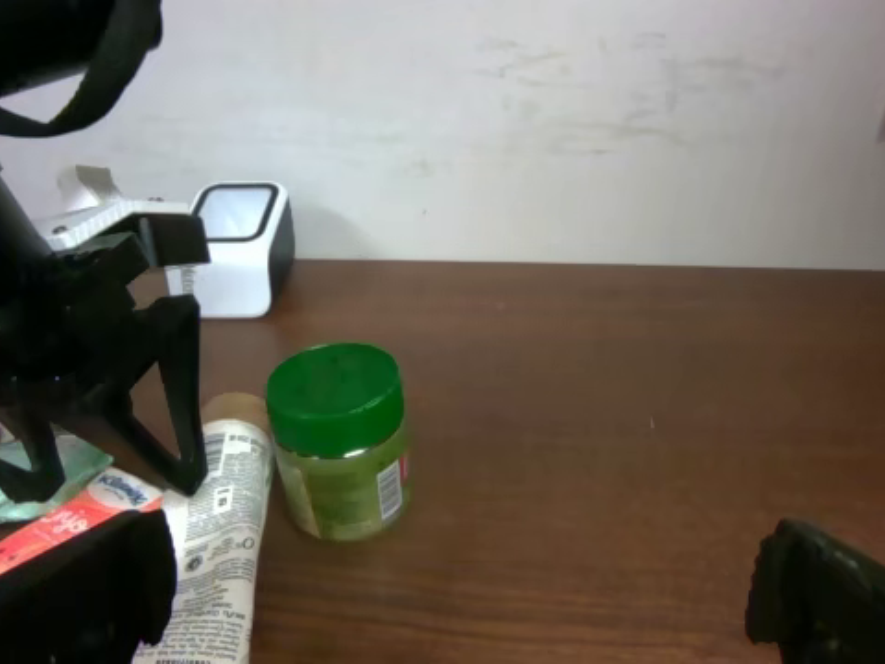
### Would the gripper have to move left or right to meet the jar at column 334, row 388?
Left

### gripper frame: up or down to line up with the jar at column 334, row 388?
Down

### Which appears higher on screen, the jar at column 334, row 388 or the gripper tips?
The jar at column 334, row 388

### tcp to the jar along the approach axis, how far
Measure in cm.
Approximately 17.6 cm

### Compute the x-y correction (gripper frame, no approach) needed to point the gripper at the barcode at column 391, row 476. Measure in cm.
Left 3.2 cm, then down 12.1 cm

